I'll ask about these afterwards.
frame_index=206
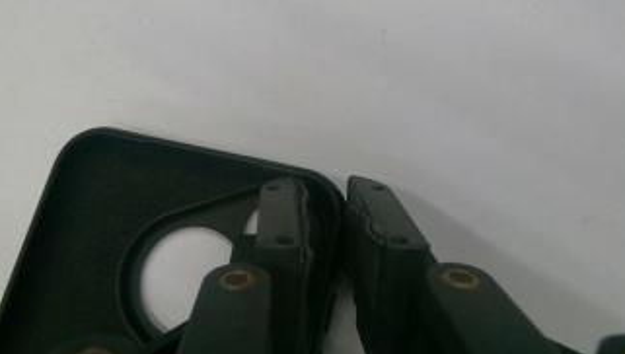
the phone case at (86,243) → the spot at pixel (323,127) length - 7 cm
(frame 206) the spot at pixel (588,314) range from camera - 11 cm
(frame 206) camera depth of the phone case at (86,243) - 9 cm
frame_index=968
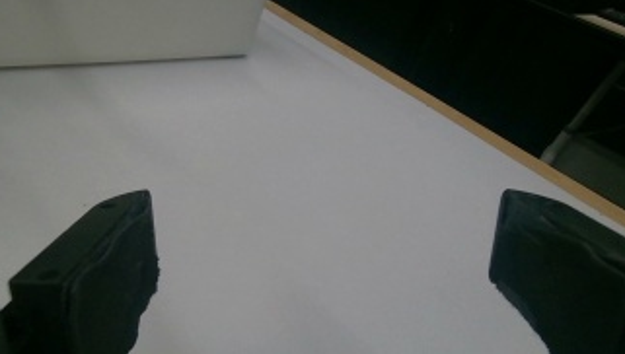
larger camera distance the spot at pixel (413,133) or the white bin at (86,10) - The spot at pixel (413,133)
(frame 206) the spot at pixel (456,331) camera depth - 6 cm
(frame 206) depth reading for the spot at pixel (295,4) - 13 cm
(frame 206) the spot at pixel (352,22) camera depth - 13 cm
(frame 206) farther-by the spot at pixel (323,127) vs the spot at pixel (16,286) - 3 cm
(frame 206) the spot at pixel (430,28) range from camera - 13 cm
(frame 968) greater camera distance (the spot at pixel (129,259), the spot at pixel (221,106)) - The spot at pixel (221,106)
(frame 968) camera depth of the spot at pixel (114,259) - 7 cm
